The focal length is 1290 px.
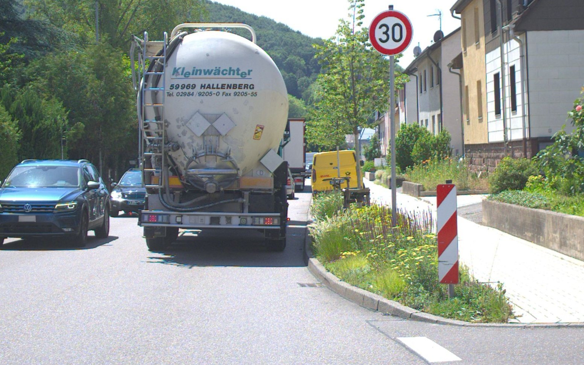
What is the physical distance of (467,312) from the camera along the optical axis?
41.4 feet

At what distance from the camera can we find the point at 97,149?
167 ft

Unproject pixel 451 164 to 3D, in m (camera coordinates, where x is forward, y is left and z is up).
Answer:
(50.71, -6.24, 0.71)

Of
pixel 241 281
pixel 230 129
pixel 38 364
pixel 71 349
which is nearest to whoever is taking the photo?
pixel 38 364

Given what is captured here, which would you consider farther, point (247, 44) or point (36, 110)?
point (36, 110)

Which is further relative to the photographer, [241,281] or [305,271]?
[305,271]

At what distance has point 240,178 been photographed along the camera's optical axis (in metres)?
20.9

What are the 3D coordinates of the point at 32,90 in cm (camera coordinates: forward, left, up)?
(5096, 1026, 362)

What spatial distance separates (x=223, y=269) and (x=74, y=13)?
5132 centimetres

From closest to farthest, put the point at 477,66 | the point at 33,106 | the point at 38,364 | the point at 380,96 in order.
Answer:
the point at 38,364 < the point at 380,96 < the point at 33,106 < the point at 477,66

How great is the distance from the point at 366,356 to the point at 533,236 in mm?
13257

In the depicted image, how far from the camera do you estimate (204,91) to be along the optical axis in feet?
67.6

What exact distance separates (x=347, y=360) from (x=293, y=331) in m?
1.97

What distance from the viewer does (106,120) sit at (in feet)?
165

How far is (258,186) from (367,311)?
309 inches

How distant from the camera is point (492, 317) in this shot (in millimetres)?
12515

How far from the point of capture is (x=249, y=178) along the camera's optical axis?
21.0 meters

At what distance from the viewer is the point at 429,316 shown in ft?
41.3

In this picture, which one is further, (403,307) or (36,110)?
(36,110)

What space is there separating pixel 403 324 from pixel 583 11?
88.3 feet

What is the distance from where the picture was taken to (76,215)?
79.0ft

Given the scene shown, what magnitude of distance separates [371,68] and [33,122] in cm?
2016

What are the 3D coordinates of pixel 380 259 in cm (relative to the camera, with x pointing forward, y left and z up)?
(1616, -110, -96)
